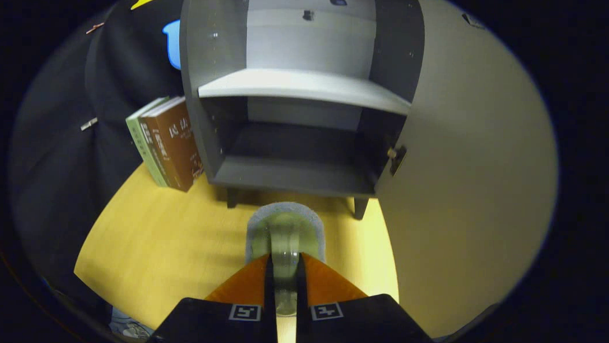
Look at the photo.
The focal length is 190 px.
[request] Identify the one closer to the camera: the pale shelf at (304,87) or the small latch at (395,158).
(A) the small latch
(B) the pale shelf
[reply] B
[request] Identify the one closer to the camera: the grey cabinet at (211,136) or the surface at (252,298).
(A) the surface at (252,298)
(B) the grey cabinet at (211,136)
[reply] A
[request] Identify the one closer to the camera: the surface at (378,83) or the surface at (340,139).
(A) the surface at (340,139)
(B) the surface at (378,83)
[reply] B
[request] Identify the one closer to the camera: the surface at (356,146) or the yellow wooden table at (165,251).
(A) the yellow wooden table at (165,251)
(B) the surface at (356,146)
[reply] A
